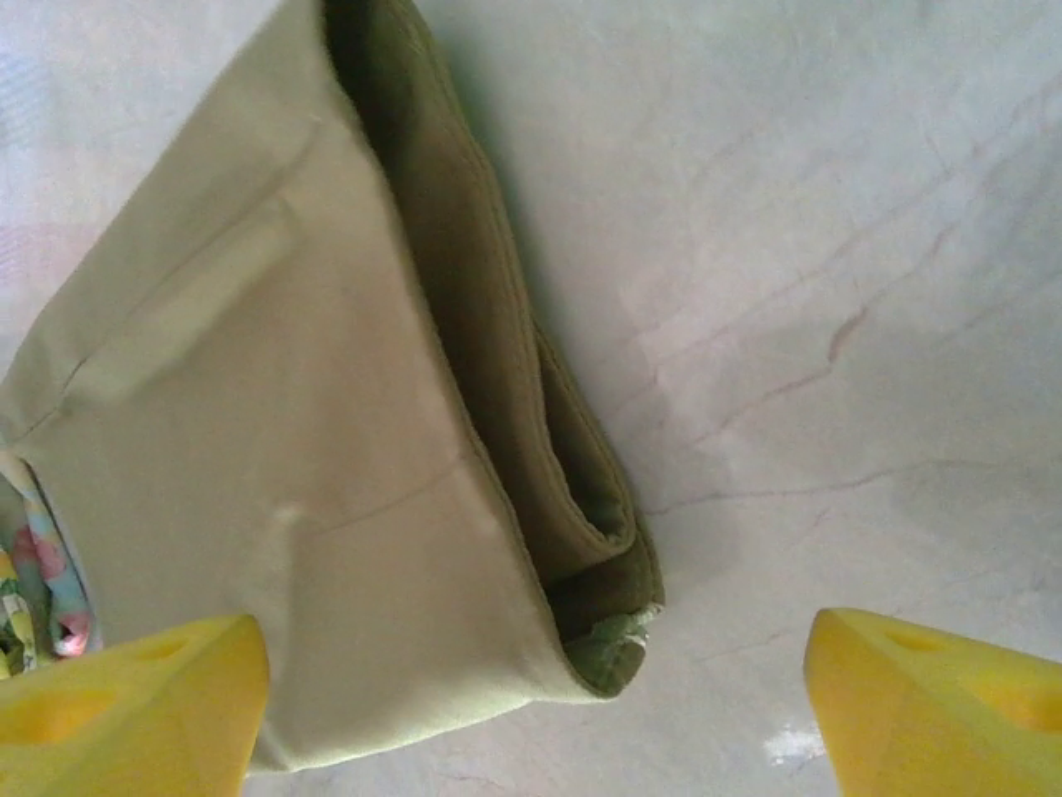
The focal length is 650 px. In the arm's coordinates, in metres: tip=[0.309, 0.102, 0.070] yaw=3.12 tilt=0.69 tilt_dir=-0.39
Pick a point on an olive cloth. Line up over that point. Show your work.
Olive cloth: pixel (292, 407)
Going straight down, the gripper lands at: (701, 516)
Offset right in the picture ≈ -0.118 m
Offset up in the picture ≈ 0.011 m
Picture right, in the arm's axes = (cos(yaw), sin(yaw)) = (cos(3.12), sin(3.12)) = (-1.000, 0.022)
Picture up, in the arm's axes = (-sin(yaw), cos(yaw)) = (-0.022, -1.000)
Move = offset right × picture right + offset up × picture up = -0.118 × (-1.000, 0.022) + 0.011 × (-0.022, -1.000) = (0.118, -0.014) m
Target = tip + move = (0.309, 0.102) + (0.118, -0.014) = (0.427, 0.088) m
Length of the move = √(0.118² + (-0.014)²) = 0.119 m
Lined up before the move (within 0.02 m)? 0.119 ≥ 0.02, so no
